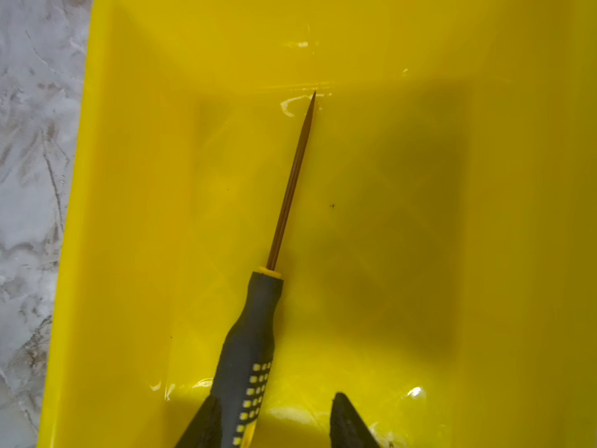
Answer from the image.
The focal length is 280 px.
- depth from camera for the screwdriver
Give it in cm.
- About 14.1 centimeters from the camera.
- Sideways, where's the screwdriver compared to the fingertips? Give it in cm.
- 1.6 centimeters to the left, roughly.
